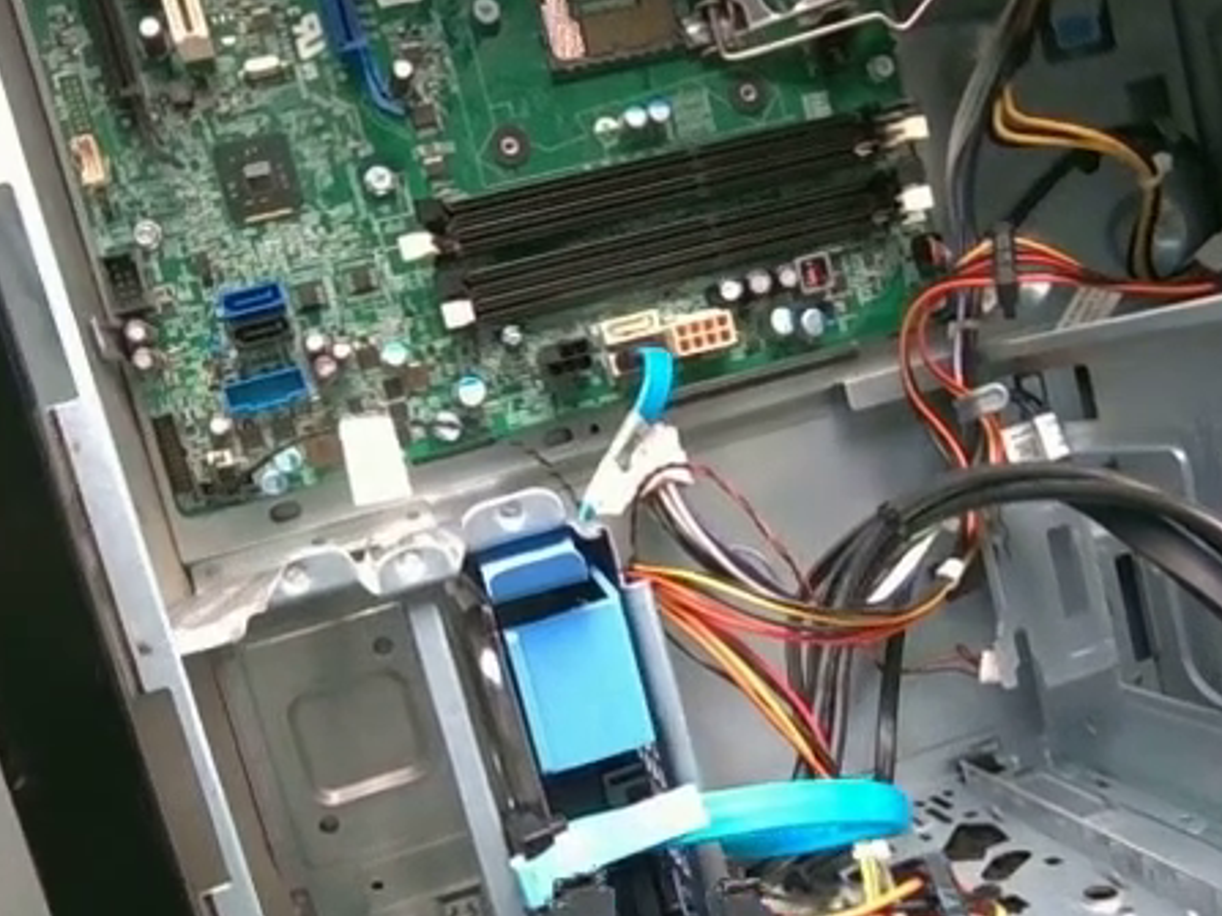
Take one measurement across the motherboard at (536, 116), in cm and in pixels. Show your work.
True size ≈ 24.8 cm
Edges: (80, 195), (891, 56)
Size in the image = sqrt((891 - 80)^2 + (195 - 56)^2) = 823 px
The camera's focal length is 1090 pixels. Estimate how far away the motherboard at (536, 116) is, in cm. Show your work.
Depth = focal length * true size / size in the image = 1090 * 24.8 / 823 = 32.8 cm
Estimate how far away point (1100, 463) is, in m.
0.294
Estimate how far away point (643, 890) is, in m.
0.195
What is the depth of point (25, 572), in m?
0.155
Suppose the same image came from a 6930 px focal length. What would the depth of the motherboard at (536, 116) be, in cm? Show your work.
Depth = focal length * true size / size in the image = 6930 * 24.8 / 823 = 208.8 cm
